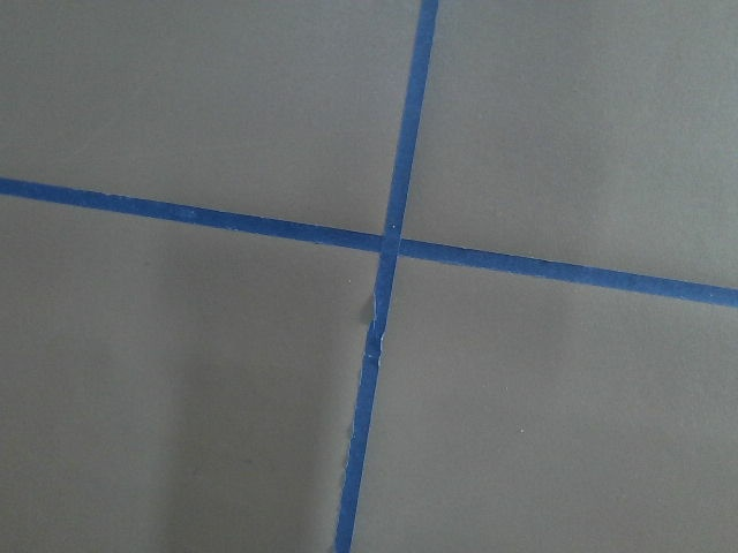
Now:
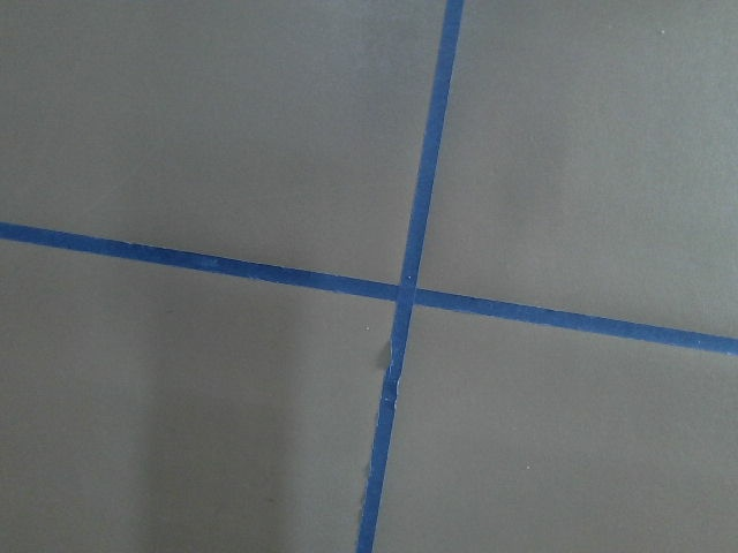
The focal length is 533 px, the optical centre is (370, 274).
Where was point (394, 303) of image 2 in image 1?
[378, 254]
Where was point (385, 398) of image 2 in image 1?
[369, 354]
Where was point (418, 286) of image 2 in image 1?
[402, 236]
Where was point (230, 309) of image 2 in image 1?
[208, 261]
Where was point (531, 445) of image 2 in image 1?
[525, 406]
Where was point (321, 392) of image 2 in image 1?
[301, 348]
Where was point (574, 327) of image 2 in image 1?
[572, 280]
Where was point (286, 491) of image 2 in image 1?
[266, 451]
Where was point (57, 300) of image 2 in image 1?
[37, 253]
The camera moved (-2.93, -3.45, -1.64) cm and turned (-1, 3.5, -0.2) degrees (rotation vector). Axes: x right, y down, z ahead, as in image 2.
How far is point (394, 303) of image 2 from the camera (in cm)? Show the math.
Same point in image 1: (378, 254)
Lens distortion: small
Corrected for the turn = (378, 254) rotated by (1, -3.5, 0.2) degrees = (346, 245)
Parallax in y = 245 - 303 = -58 px
Pixels from centre = 245 - 274 = -29 px
Depth = (focal length * move down - pixels from centre * move ahead) / parallax = (533 * (-3.45) - (-29) * (-1.64)) / (-58) = (-1838.85 - 47.56) / (-58) = -1886.41 / (-58) = 32.5 cm
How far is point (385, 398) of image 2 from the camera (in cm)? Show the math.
Same point in image 1: (369, 354)
Lens distortion: small
Corrected for the turn = (369, 354) rotated by (1, -3.5, 0.2) degrees = (336, 345)
Parallax in y = 345 - 398 = -53 px
Pixels from centre = 345 - 274 = 71 px
Depth = (focal length * move down - pixels from centre * move ahead) / parallax = (533 * (-3.45) - 71 * (-1.64)) / (-53) = (-1838.85 - (-116.44)) / (-53) = -1722.41 / (-53) = 32.5 cm
